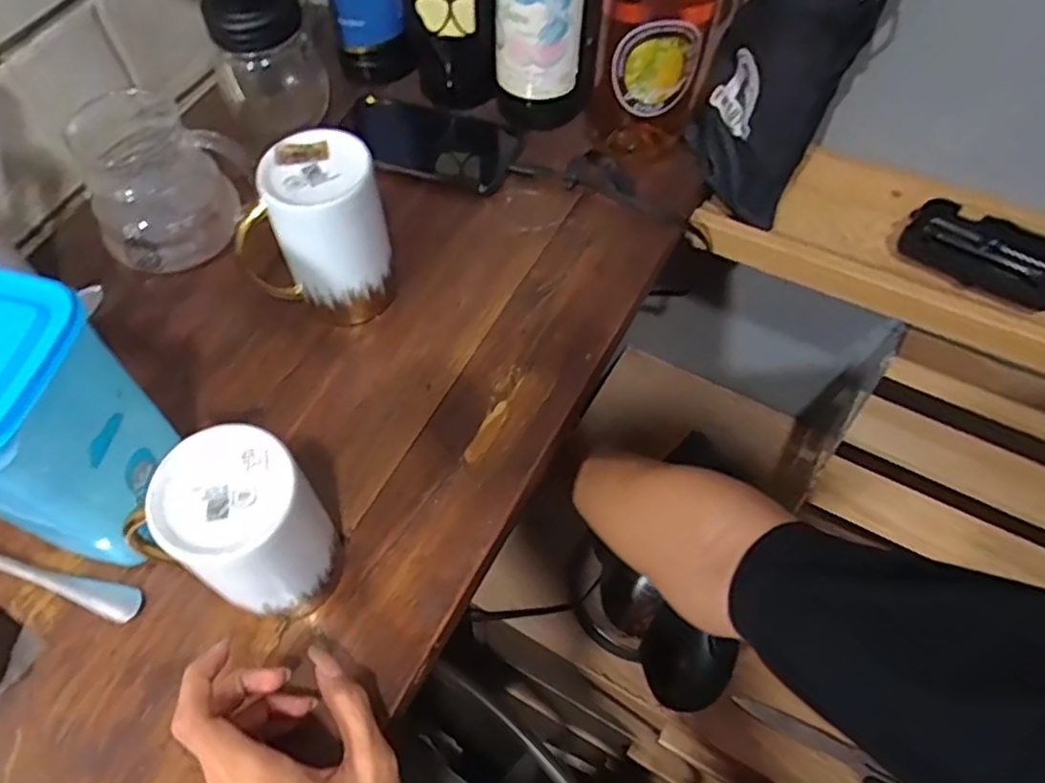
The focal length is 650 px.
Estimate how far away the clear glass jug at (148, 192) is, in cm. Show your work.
Edges: (75, 168), (253, 168)
Physical size ≈ 13.1 cm
Size in the image = 253 − 75 = 178 px
Distance = focal length × physical size ÷ size in the image = 650 × 13.1 ÷ 178 = 47.8 cm
